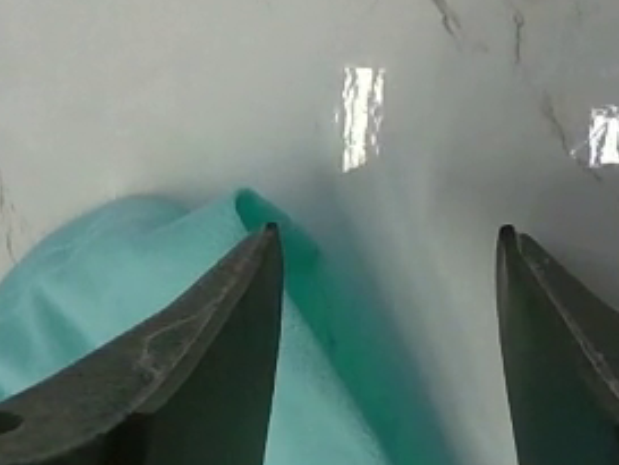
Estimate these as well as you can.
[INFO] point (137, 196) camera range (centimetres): 23.2
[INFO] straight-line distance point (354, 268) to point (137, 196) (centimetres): 7.6
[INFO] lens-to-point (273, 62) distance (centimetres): 18.7
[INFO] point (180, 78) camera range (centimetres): 21.1
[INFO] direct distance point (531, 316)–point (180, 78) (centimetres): 12.2
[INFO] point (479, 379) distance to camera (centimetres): 16.3
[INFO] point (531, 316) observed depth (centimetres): 11.4
